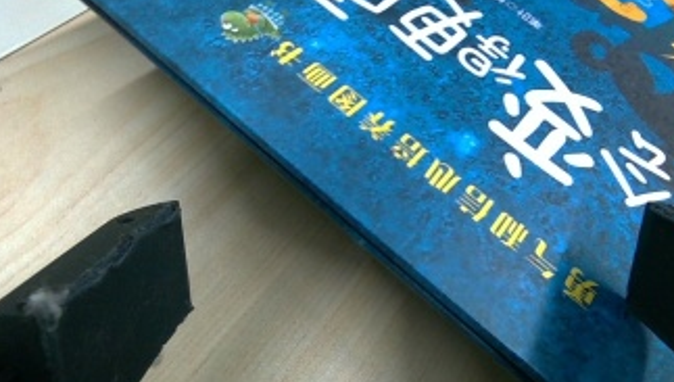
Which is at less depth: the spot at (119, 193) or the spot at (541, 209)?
The spot at (541, 209).
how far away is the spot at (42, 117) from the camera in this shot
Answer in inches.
5.5 inches.
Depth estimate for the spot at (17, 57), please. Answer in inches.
5.8 inches.
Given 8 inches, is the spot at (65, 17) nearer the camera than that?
Yes.
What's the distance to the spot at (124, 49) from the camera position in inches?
6.1 inches.
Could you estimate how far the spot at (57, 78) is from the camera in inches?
5.7 inches.
